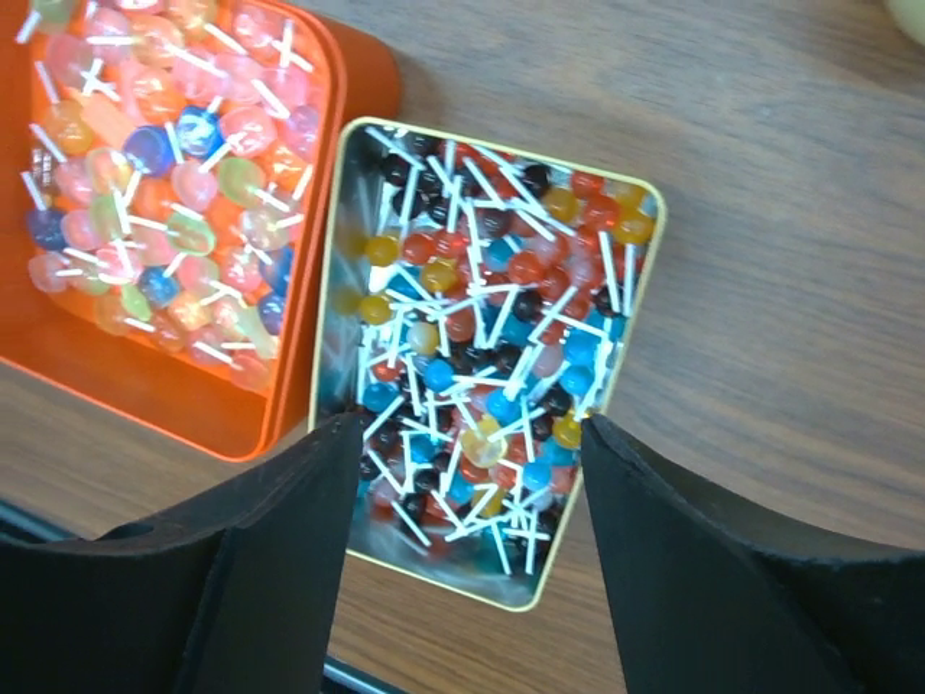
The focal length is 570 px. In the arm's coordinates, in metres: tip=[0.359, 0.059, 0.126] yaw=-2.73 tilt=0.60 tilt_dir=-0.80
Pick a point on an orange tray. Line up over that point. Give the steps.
Orange tray: pixel (181, 398)
Going straight down, the gripper lands at: (525, 327)
Error right in the picture ≈ -0.170 m
Error up in the picture ≈ -0.044 m
Picture right, in the arm's axes = (cos(yaw), sin(yaw)) = (cos(-2.73), sin(-2.73)) = (-0.916, -0.400)
Picture up, in the arm's axes = (-sin(yaw), cos(yaw)) = (0.400, -0.916)
Move = error right · picture right + error up · picture up = -0.170 · (-0.916, -0.400) + (-0.044) · (0.400, -0.916) = (0.138, 0.108) m
Target = tip + move = (0.359, 0.059) + (0.138, 0.108) = (0.497, 0.167) m
Distance to move = √(0.138² + 0.108²) = 0.175 m
Lined up already (within 0.02 m)? 0.175 ≥ 0.02, so no
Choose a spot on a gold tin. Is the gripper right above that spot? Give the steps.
Gold tin: pixel (377, 541)
Going straight down, the gripper lands at: (525, 327)
Error right in the picture ≈ -0.069 m
Error up in the picture ≈ -0.111 m
Picture right, in the arm's axes = (cos(yaw), sin(yaw)) = (cos(-2.73), sin(-2.73)) = (-0.916, -0.400)
Picture up, in the arm's axes = (-sin(yaw), cos(yaw)) = (0.400, -0.916)
Move = error right · picture right + error up · picture up = -0.069 · (-0.916, -0.400) + (-0.111) · (0.400, -0.916) = (0.019, 0.129) m
Target = tip + move = (0.359, 0.059) + (0.019, 0.129) = (0.378, 0.188) m
Distance to move = √(0.019² + 0.129²) = 0.130 m
Lined up (within 0.02 m)? 0.130 ≥ 0.02, so no
